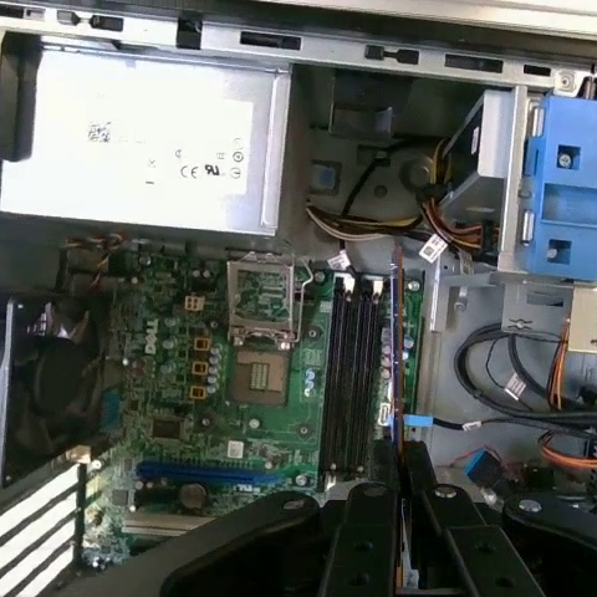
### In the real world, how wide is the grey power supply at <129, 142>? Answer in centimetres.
around 7.7 cm

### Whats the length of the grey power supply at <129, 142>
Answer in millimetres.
around 117 mm

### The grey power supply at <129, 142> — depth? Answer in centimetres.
around 22.7 cm

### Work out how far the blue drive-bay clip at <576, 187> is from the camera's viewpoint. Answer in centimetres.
around 22.5 cm

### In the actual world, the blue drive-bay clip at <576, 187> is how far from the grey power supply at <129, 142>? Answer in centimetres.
around 20.7 cm

